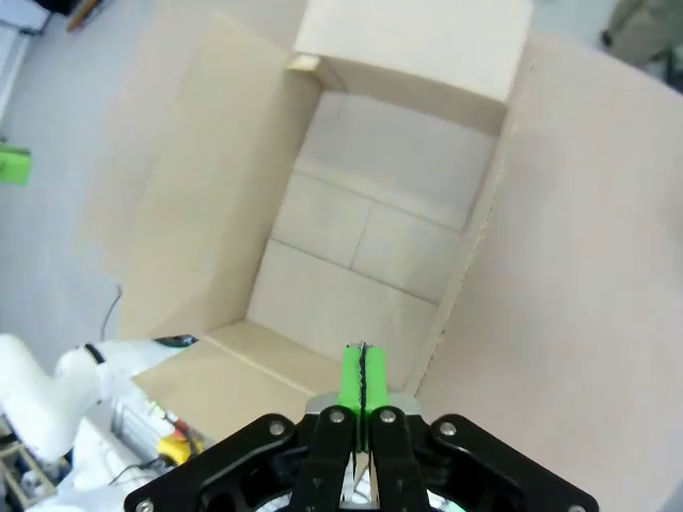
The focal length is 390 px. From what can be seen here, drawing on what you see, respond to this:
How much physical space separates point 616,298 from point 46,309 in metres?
2.702

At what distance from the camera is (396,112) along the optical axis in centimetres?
46.0

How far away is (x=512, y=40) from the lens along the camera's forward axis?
0.973 ft

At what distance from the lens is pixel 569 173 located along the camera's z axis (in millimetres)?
396

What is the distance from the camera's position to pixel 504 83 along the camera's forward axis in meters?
0.312

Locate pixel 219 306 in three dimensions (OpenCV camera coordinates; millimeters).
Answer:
(-154, 52, 467)

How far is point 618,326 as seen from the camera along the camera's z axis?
38.4 cm

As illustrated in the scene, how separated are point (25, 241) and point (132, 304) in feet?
8.497

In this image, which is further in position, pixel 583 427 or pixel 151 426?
pixel 151 426

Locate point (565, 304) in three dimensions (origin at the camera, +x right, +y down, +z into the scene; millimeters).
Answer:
(265, 47, 406)

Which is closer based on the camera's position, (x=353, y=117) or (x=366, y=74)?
(x=366, y=74)

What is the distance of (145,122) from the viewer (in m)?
0.597

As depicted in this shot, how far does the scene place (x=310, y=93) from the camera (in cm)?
46.0

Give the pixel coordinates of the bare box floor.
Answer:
(363, 245)

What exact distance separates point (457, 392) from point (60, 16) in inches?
141.15

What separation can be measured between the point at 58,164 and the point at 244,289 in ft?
7.271

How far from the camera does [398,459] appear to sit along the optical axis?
0.085 m

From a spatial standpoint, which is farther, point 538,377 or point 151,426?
point 151,426
